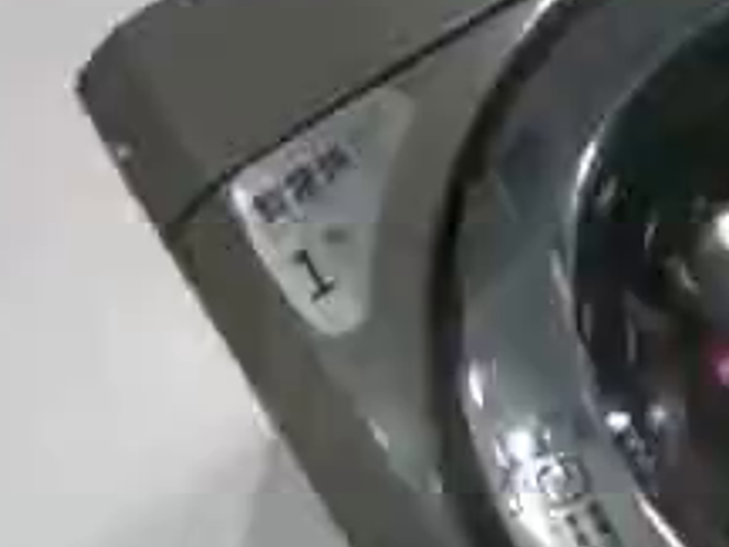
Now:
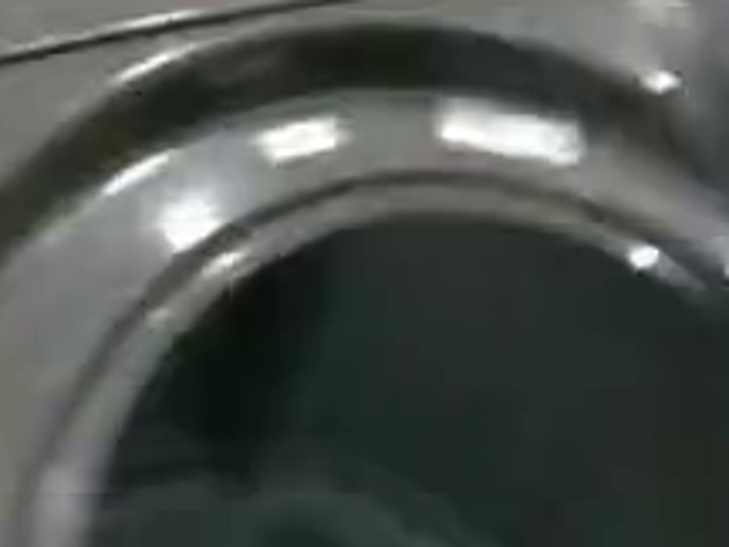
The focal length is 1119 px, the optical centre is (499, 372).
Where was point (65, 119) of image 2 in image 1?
[509, 61]
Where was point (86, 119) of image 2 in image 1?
[522, 58]
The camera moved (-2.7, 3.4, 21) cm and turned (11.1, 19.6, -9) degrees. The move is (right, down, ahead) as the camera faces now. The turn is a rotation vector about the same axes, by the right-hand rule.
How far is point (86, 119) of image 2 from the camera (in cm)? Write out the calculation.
In image 1: (522, 58)
Lens distortion: small
Without the rotation = (522, 58) rotated by (-11.1, -19.6, 9) degrees = (167, 251)
Shift in y = 251 - 119 = 132 px
Pixels from centre = 251 - 372 = -121 px
Depth = (focal length * move down - pixels from centre * move ahead) / shift = (1119 * 3.4 - (-121) * 21) / 132 = (3804.6 - (-2541)) / 132 = 6345.6 / 132 = 48.1 cm
